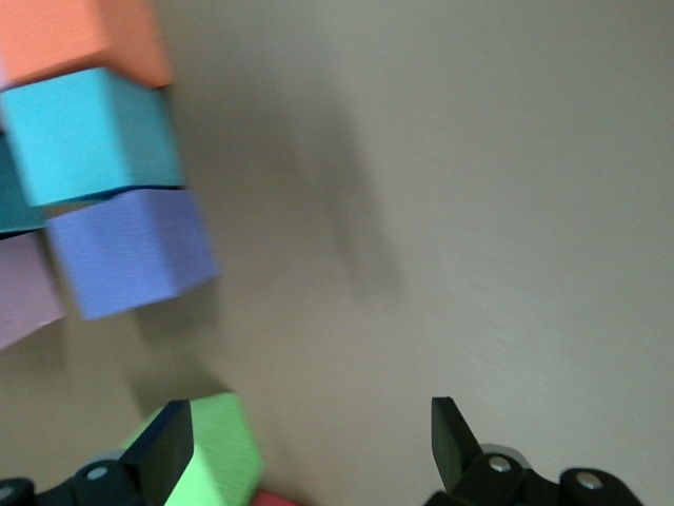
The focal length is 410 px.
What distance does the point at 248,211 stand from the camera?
269 mm

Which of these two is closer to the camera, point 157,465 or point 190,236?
point 157,465

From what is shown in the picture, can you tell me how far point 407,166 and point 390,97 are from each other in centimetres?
4.3

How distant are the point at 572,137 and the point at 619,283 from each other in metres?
0.096

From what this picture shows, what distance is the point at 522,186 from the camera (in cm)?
25.0

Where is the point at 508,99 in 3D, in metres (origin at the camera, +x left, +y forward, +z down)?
(-0.102, 0.244, -0.093)

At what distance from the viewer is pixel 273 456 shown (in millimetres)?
294

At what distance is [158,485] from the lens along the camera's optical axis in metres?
0.120

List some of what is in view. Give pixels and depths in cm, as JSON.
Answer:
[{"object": "green cube", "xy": [215, 454], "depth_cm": 24.9}]

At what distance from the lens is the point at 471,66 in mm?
243

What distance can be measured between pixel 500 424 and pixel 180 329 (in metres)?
0.230

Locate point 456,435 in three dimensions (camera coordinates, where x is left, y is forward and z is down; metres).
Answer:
(-0.035, 0.120, 0.054)

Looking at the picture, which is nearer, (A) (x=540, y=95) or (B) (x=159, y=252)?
(B) (x=159, y=252)

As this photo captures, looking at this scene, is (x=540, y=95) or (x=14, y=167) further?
(x=14, y=167)

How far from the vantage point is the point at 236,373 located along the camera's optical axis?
0.287 metres

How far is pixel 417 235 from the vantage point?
10.26 inches

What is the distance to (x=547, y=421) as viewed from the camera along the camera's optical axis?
0.884 feet

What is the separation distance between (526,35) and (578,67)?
3.7 cm
